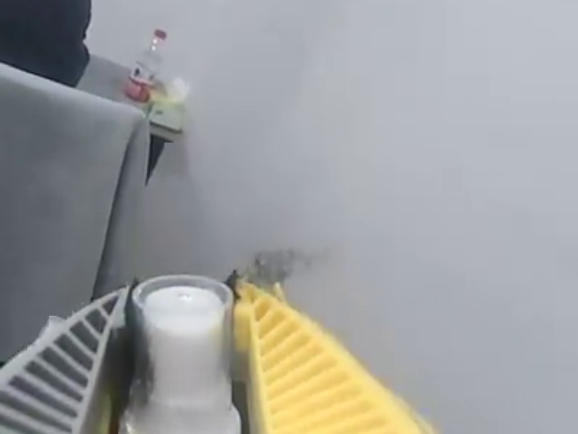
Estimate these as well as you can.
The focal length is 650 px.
Which lies at a shorter distance from the camera: the point at 408,58 or the point at 75,142?
The point at 75,142.
Which lies at a shorter distance from the camera: the point at 248,214 or the point at 404,369?
The point at 404,369.
Which lies at a shorter distance from the camera: the point at 65,218 or the point at 317,22?
The point at 65,218.
i need the depth for the point at 552,378
Say it as you would aloud.
Ninety-six centimetres.
Checking: how far is the point at 404,369 from the point at 552,378? Say it as you would aloud.
Twenty-seven centimetres.
